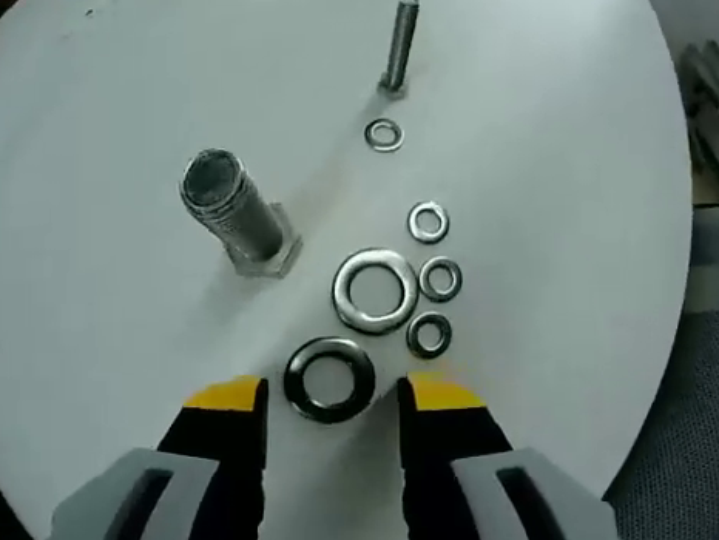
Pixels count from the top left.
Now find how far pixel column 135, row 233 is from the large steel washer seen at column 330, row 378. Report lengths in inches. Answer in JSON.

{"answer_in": 4.6}

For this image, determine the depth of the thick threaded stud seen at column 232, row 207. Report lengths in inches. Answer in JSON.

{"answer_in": 2.9}

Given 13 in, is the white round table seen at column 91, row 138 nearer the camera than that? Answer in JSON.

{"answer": true}

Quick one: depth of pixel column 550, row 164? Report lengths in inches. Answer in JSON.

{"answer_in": 6.1}

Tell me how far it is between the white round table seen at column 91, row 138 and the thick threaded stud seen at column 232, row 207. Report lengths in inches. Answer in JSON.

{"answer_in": 6.5}

